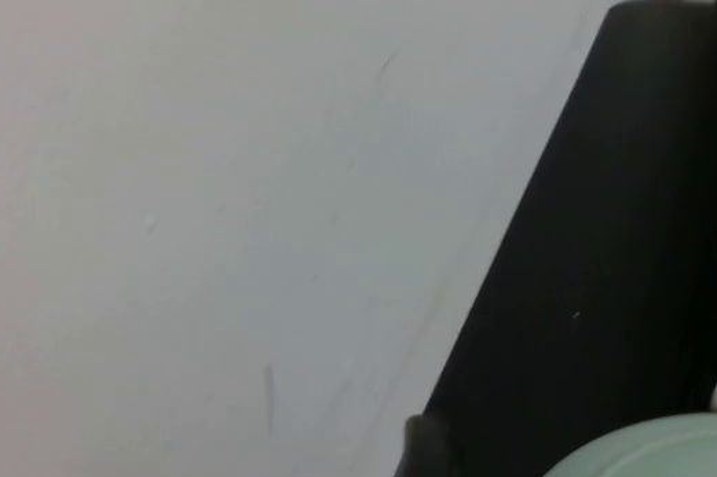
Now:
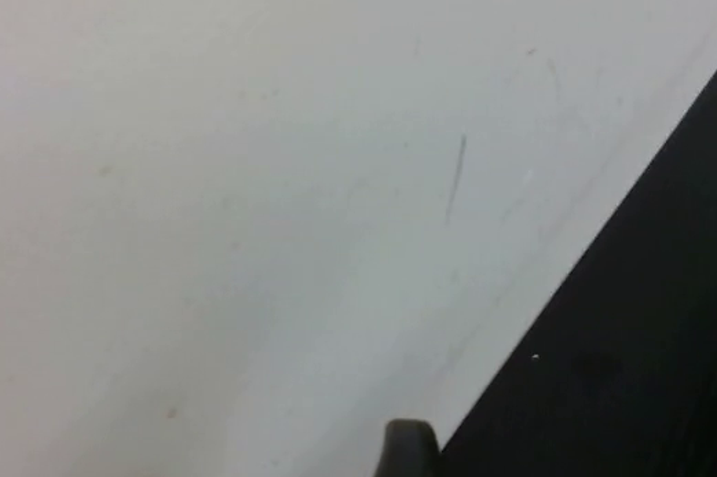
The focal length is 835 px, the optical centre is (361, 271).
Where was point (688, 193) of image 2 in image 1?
[504, 330]
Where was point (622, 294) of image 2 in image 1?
[461, 439]
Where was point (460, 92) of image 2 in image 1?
[250, 340]
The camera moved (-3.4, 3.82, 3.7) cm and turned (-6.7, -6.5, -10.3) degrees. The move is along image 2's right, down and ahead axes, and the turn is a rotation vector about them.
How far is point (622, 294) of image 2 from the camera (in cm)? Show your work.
Same point in image 1: (461, 439)
Lens distortion: small
Without the rotation = (461, 439) rotated by (6.7, 6.5, 10.3) degrees = (533, 365)
Parallax in x = 533 - 622 = -89 px
Pixels from centre = 533 - 361 = 172 px
Depth = (focal length * move right - pixels from centre * move ahead) / parallax = (835 * (-3.4) - 172 * 3.7) / (-89) = (-2839 - 636.4) / (-89) = -3475.4 / (-89) = 39.0 cm
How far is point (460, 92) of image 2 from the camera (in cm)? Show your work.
Same point in image 1: (250, 340)
Lens distortion: small
Without the rotation = (250, 340) rotated by (6.7, 6.5, 10.3) degrees = (343, 230)
Parallax in y = 230 - 92 = 138 px
Pixels from centre = 230 - 271 = -41 px
Depth = (focal length * move down - pixels from centre * move ahead) / parallax = (835 * 3.82 - (-41) * 3.7) / 138 = (3189.7 - (-151.7)) / 138 = 3341.4 / 138 = 24.2 cm
